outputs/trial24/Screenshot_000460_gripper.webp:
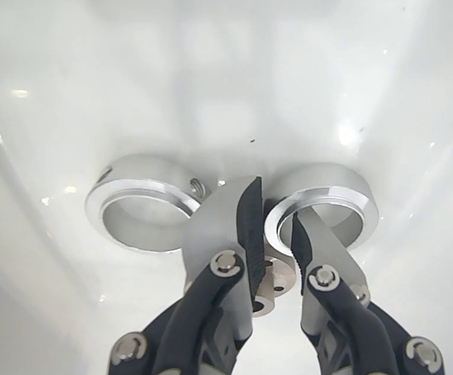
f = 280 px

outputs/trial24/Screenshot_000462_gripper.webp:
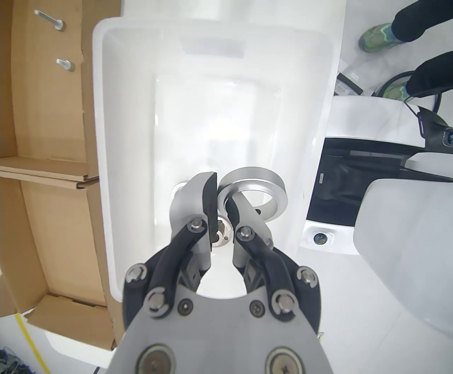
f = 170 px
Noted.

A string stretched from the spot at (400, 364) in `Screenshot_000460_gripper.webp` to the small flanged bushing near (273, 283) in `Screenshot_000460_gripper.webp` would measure 95 mm.
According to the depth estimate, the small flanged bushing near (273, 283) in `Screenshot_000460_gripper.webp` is 154 mm from the camera.
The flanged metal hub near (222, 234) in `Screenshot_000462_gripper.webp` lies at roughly 256 mm from the camera.
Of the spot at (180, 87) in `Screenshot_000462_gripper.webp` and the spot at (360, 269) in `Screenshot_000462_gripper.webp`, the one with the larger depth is the spot at (360, 269) in `Screenshot_000462_gripper.webp`.
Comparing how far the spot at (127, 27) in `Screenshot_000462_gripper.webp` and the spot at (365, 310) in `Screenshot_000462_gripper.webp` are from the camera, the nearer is the spot at (127, 27) in `Screenshot_000462_gripper.webp`.
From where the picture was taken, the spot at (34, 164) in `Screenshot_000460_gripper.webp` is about 123 mm away.
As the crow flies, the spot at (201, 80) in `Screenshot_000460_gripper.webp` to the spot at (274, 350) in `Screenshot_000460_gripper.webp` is 265 mm.
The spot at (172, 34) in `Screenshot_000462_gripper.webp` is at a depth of 209 mm.
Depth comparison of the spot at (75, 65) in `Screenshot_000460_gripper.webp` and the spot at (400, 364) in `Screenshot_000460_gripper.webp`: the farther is the spot at (75, 65) in `Screenshot_000460_gripper.webp`.
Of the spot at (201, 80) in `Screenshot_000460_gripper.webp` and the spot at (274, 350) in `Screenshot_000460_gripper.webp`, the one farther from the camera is the spot at (274, 350) in `Screenshot_000460_gripper.webp`.
